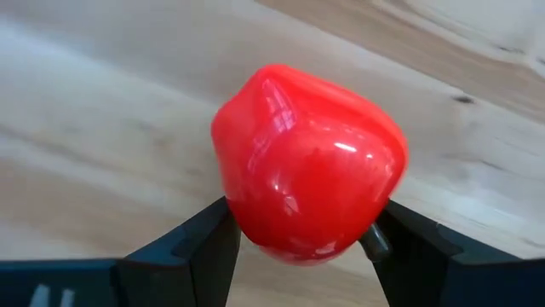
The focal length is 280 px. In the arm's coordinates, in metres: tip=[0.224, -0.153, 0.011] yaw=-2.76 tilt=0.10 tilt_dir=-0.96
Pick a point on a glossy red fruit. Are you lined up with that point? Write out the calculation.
Glossy red fruit: pixel (308, 164)
Going straight down, the gripper lands at: (304, 202)
Offset right in the picture ≈ -0.002 m
Offset up in the picture ≈ 0.025 m
Picture right, in the arm's axes = (cos(yaw), sin(yaw)) = (cos(-2.76), sin(-2.76)) = (-0.928, -0.372)
Picture up, in the arm's axes = (-sin(yaw), cos(yaw)) = (0.372, -0.928)
Move = offset right × picture right + offset up × picture up = -0.002 × (-0.928, -0.372) + 0.025 × (0.372, -0.928) = (0.011, -0.022) m
Target = tip + move = (0.224, -0.153) + (0.011, -0.022) = (0.235, -0.175) m
Length of the move = √(0.011² + (-0.022)²) = 0.025 m
Lined up (within 0.02 m)? 0.025 ≥ 0.02, so no
